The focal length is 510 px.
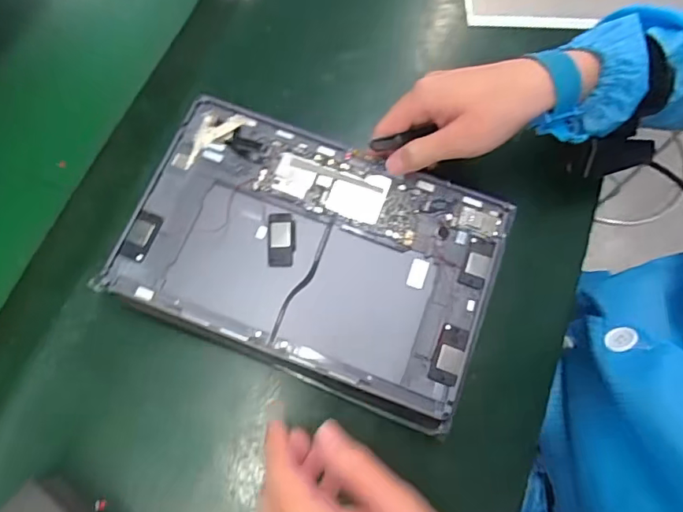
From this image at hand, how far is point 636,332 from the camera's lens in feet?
1.132

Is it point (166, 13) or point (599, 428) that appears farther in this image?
point (166, 13)

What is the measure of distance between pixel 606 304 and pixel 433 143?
0.565 feet

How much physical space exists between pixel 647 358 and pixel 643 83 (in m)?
0.178

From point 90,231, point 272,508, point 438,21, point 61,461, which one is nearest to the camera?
point 272,508

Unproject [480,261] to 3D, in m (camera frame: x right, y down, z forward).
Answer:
(0.100, 0.004, 0.377)

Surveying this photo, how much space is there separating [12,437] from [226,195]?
218 millimetres

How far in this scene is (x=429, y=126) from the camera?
37.0 cm

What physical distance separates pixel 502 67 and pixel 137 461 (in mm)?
370

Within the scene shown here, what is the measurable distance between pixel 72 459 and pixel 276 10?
41.4cm

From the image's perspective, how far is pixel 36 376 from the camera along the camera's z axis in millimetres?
345

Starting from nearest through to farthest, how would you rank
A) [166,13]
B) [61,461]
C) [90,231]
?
[61,461], [90,231], [166,13]

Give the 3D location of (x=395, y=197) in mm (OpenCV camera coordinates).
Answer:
(40, -44, 388)

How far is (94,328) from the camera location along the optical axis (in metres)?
0.361

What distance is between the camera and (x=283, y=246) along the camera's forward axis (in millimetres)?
367

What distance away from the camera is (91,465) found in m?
0.333

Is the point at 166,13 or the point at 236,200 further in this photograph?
the point at 166,13

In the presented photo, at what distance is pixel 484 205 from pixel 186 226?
22.4 cm

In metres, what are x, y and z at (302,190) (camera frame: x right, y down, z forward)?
(-0.030, -0.050, 0.383)

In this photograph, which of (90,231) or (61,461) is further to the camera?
(90,231)

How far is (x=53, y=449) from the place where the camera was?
1.078 feet

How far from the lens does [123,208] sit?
39.7cm

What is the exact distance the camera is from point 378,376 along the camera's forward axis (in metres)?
0.347
